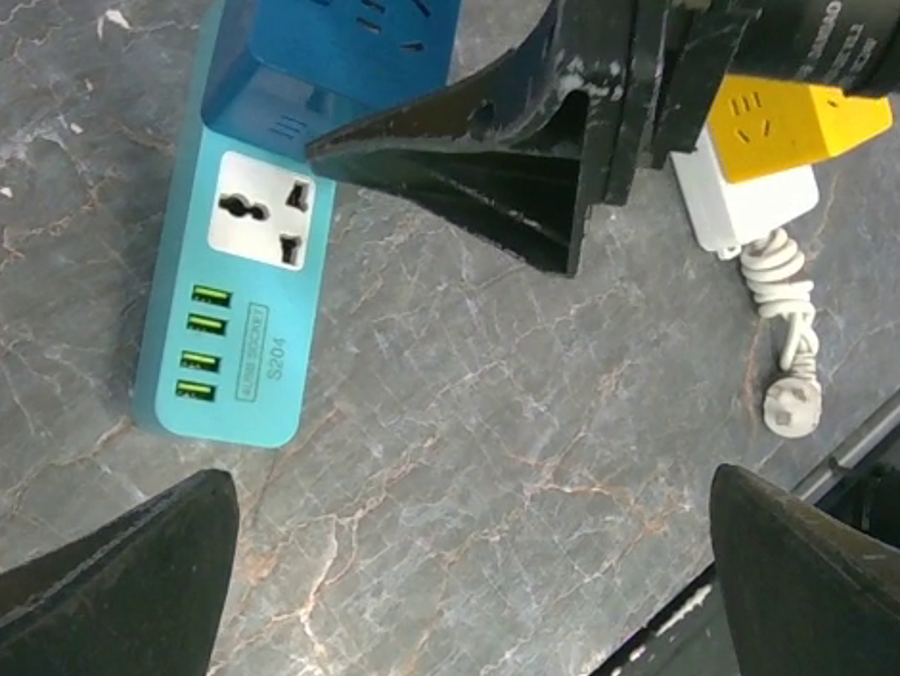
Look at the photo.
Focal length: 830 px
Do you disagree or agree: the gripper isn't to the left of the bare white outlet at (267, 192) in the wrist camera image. agree
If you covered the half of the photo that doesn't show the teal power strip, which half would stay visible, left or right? left
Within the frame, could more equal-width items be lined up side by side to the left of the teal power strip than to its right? no
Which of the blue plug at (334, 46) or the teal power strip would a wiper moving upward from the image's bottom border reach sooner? the teal power strip
